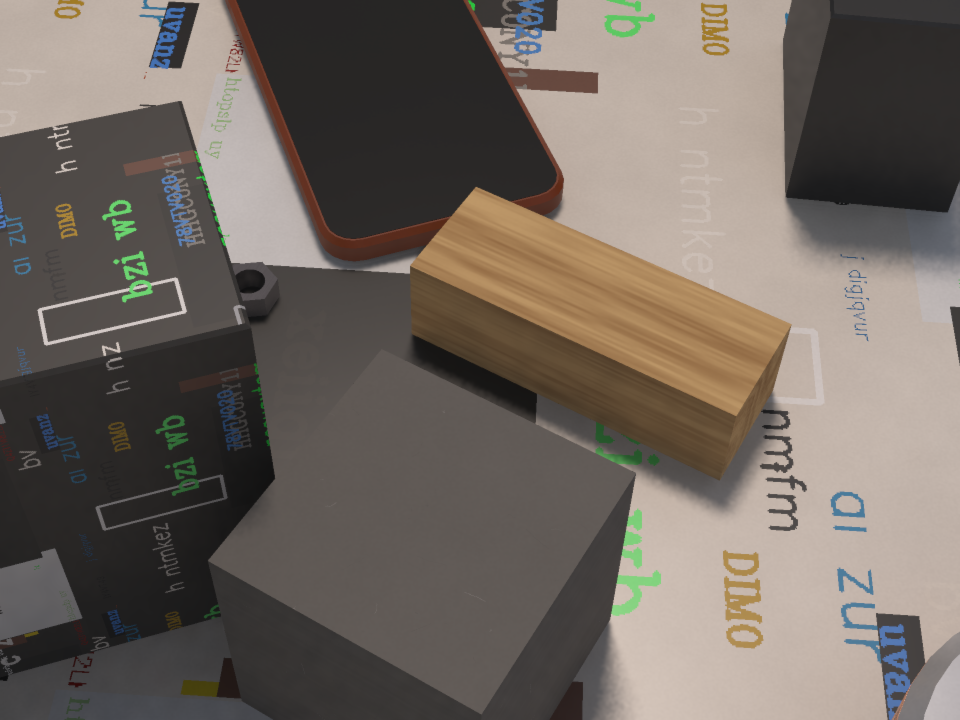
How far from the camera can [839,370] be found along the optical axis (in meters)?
0.381

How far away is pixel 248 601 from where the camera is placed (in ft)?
0.917

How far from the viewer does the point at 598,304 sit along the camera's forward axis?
359mm

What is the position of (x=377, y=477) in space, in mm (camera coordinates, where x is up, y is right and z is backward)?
(-23, -20, -288)

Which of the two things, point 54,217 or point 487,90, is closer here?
point 54,217

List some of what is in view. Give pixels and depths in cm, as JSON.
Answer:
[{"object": "block", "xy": [597, 330], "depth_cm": 35.4}]

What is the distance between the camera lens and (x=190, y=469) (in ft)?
0.946

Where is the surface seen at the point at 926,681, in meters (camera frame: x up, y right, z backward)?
(-0.062, 0.087, -0.291)

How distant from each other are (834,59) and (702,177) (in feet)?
0.188

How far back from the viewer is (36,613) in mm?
309

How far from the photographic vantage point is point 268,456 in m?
0.293

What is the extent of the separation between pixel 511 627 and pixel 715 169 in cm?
19.6

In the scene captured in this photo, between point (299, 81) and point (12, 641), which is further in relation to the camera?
point (299, 81)

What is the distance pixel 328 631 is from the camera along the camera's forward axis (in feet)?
0.882

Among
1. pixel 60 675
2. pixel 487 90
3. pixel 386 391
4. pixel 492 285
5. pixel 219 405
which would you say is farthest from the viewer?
pixel 487 90

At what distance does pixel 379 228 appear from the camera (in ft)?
1.303

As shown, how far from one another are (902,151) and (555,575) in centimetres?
18.4

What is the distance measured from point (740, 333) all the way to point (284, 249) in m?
0.126
